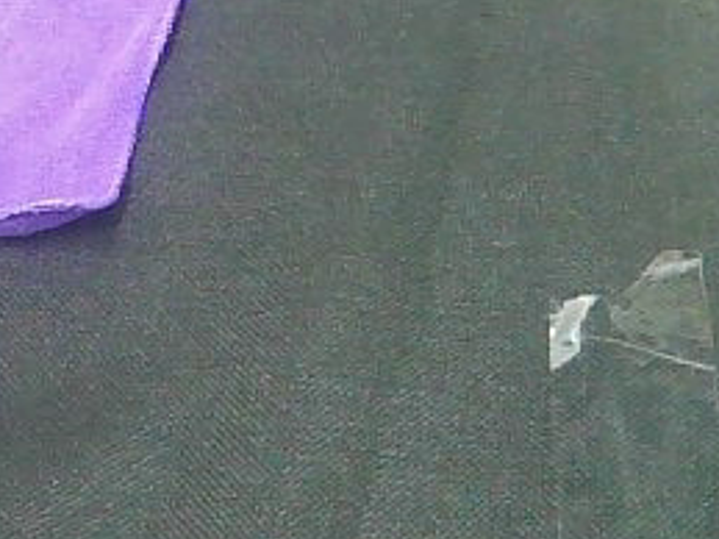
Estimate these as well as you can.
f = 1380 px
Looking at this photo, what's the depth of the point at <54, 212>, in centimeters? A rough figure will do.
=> Around 40 centimeters
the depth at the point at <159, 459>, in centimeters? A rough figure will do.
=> Around 36 centimeters
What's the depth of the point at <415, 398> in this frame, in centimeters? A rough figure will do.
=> Around 37 centimeters
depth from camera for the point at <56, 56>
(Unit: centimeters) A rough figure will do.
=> Around 44 centimeters
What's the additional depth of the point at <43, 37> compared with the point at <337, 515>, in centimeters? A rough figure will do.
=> Around 10 centimeters
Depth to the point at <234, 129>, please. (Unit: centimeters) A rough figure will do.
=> Around 42 centimeters
